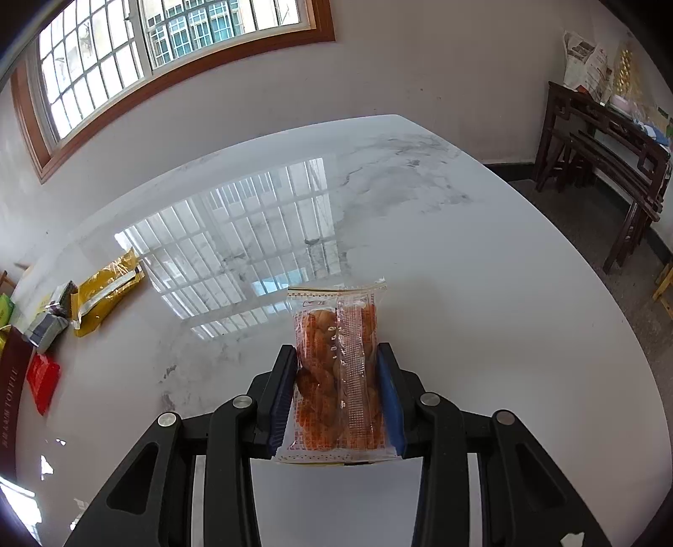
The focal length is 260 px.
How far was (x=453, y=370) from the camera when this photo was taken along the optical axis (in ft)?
0.393

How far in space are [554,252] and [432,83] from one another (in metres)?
1.178

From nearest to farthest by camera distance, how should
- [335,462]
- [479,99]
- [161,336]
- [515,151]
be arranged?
[335,462] → [161,336] → [479,99] → [515,151]

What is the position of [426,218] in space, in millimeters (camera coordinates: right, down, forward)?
(76, -56, 200)

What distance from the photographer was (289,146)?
35.6 cm

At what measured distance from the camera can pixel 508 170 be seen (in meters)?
1.285

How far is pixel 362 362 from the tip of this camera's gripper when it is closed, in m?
0.025

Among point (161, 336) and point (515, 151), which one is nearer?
point (161, 336)

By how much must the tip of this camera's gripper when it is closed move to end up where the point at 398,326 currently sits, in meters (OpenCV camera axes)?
(0.034, -0.014, 0.012)

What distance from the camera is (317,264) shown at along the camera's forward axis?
0.180 meters

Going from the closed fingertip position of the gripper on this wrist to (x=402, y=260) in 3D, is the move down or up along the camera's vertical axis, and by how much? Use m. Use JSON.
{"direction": "up", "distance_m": 0.054}

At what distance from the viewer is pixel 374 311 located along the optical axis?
0.411 ft

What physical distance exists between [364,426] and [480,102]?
1.536 metres

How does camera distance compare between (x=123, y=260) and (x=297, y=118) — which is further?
(x=297, y=118)

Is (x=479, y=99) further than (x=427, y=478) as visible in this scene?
Yes

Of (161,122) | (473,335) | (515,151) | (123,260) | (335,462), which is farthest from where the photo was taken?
(515,151)

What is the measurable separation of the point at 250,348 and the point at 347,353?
0.064 meters

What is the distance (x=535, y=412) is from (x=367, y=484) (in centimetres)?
9.4

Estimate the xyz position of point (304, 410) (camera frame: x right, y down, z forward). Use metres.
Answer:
(-0.013, 0.052, 0.098)

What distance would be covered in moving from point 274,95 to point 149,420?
3.557 feet

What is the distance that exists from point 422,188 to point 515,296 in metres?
0.141

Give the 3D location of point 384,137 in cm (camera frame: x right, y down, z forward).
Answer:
(7.4, -22.1, 33.8)

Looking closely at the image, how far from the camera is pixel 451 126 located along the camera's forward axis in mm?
1045

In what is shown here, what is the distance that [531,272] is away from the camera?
0.498 feet

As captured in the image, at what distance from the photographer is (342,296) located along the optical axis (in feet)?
0.438

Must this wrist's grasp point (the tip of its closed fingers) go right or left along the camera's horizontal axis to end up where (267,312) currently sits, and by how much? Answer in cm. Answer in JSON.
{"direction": "left", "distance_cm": 4.3}

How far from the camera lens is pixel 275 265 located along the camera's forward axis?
184mm
